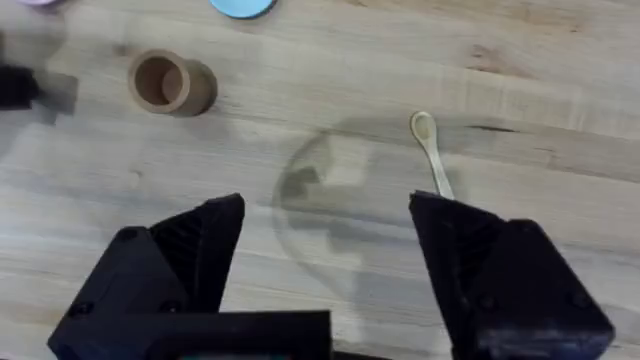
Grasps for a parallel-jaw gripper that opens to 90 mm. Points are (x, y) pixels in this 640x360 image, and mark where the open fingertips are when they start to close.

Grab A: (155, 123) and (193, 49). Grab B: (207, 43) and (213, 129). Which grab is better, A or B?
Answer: A

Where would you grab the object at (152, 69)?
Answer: [[163, 125], [186, 47]]

